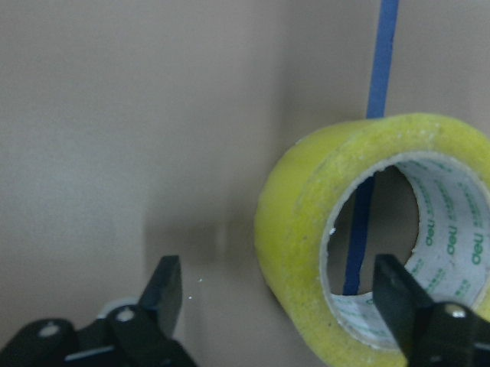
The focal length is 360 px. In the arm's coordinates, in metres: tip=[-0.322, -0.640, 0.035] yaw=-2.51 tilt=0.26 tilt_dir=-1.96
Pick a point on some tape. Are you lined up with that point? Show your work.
Tape: at (441, 154)
Spot straight below the gripper: (277, 269)
Error right in the picture: about 0.058 m
Error up in the picture: about 0.049 m
Picture right, in the arm's axes = (cos(yaw), sin(yaw)) = (cos(-2.51), sin(-2.51)) = (-0.807, -0.590)
Picture up, in the arm's axes = (-sin(yaw), cos(yaw)) = (0.590, -0.807)
Move = error right * picture right + error up * picture up = 0.058 * (-0.807, -0.590) + 0.049 * (0.590, -0.807) = (-0.018, -0.074) m
Target = tip + move = (-0.322, -0.640) + (-0.018, -0.074) = (-0.340, -0.714) m
Length of the move = sqrt((-0.018)^2 + (-0.074)^2) = 0.076 m
Lined up (within 0.02 m)? 0.076 >= 0.02, so no
